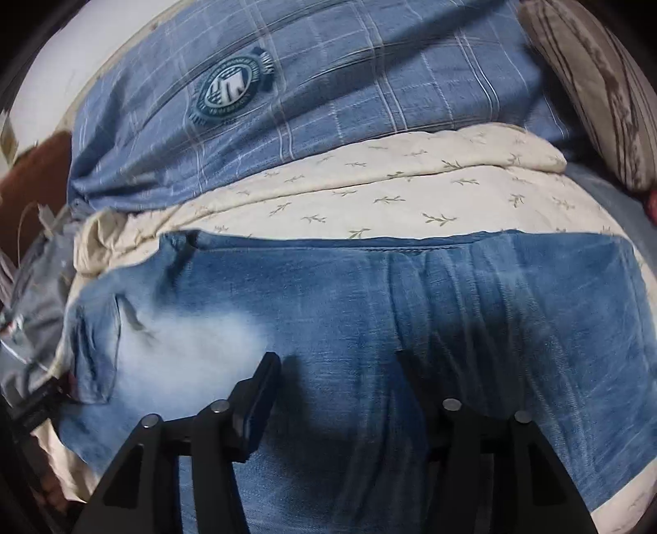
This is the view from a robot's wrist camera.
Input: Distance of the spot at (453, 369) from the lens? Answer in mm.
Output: 100 millimetres
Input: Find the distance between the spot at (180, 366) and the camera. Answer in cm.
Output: 13.7 centimetres
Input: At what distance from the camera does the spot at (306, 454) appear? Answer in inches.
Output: 3.9 inches
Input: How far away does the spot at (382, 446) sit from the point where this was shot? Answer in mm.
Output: 93 millimetres
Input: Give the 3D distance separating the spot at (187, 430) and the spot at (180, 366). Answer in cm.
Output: 8.7 centimetres
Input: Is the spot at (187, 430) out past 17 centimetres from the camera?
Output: no
